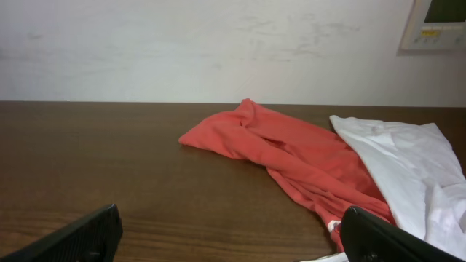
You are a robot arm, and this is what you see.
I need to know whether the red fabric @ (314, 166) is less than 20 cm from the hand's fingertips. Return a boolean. false
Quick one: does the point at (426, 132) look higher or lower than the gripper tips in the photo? higher
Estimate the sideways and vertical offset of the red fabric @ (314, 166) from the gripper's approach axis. 13.4 cm right, 14.0 cm down
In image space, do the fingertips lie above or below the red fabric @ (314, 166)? below
